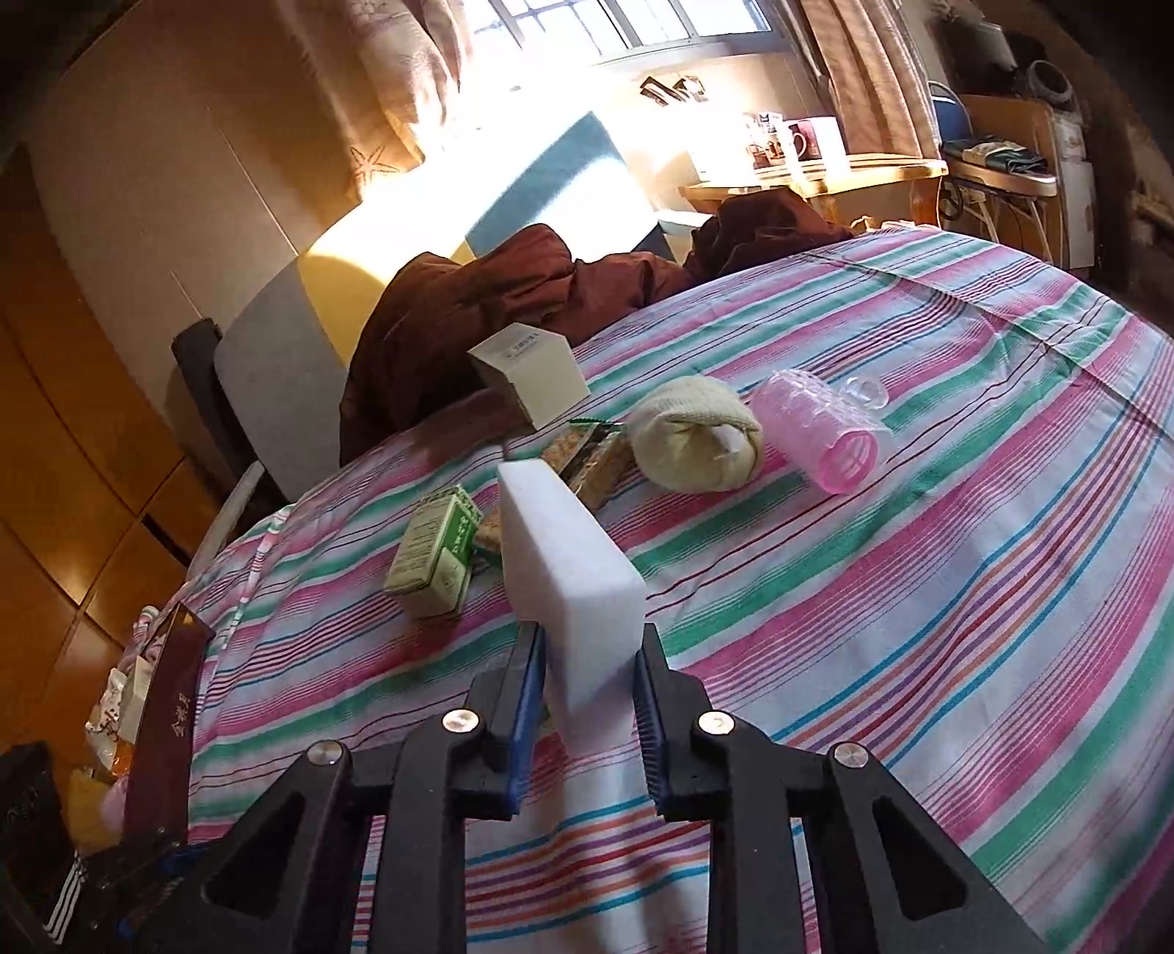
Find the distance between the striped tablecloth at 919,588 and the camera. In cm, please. 12.1 centimeters.
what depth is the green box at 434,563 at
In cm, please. 20.2 centimeters, roughly.
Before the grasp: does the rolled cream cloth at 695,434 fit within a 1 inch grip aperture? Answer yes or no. No
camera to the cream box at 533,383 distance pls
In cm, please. I'd estimate 28.4 centimeters.
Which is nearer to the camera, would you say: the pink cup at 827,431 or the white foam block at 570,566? The white foam block, by the look of it.
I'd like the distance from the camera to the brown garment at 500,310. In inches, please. 13.3 inches or so.
